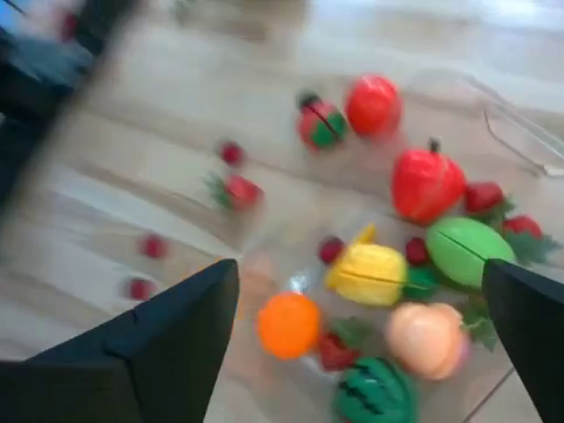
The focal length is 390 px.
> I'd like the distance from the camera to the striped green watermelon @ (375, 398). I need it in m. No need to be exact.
0.25 meters.
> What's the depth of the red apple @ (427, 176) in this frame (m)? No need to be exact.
0.30 meters.
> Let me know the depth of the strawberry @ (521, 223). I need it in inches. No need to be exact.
12 inches.
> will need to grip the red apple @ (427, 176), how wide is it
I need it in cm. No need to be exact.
6 centimeters.
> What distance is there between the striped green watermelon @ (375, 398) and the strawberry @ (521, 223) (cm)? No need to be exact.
17 centimeters.
